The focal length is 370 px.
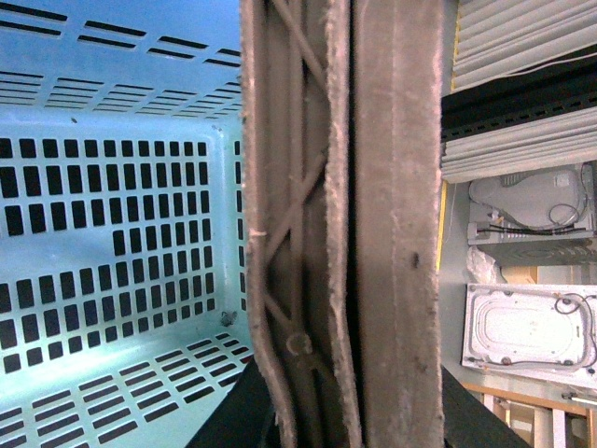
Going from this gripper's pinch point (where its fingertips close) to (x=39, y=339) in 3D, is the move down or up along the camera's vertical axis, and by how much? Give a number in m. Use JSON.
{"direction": "down", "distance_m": 0.060}

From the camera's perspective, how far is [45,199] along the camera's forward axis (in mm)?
260

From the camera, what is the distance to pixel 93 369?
296mm

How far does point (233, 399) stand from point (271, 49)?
0.070m

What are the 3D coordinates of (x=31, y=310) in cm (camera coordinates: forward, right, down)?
(26.4, -19.1, 5.9)

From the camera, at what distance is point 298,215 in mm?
74

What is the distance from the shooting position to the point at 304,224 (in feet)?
0.245

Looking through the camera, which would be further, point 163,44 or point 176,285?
point 176,285

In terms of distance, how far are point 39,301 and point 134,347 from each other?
0.275ft

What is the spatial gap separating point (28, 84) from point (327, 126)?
0.200 metres

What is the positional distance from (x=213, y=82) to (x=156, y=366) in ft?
0.764

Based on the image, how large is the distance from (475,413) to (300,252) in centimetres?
4.5

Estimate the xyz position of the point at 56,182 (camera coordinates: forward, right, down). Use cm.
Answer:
(26.2, -17.2, -3.2)

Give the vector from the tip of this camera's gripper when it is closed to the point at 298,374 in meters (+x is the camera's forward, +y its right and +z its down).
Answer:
(-0.030, -0.009, 0.007)

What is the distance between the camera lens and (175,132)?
0.312 metres

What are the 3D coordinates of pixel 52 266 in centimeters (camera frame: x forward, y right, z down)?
(26.9, -17.9, 2.8)

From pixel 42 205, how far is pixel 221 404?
255 millimetres

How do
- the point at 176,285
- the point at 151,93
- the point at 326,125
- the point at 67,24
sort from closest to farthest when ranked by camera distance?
the point at 326,125 < the point at 67,24 < the point at 151,93 < the point at 176,285

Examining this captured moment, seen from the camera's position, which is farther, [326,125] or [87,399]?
[87,399]

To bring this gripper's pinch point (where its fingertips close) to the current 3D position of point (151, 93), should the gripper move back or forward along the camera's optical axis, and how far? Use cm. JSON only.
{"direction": "forward", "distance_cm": 13.2}

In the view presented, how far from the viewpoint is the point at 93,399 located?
0.271 meters

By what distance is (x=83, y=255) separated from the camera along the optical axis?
282mm

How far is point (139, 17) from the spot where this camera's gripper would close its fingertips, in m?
0.133

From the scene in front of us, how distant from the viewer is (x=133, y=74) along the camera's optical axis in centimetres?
19.7

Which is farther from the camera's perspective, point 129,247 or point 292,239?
point 129,247

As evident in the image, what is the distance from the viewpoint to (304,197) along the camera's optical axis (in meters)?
0.073

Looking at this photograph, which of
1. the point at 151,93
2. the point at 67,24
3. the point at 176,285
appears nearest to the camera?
the point at 67,24
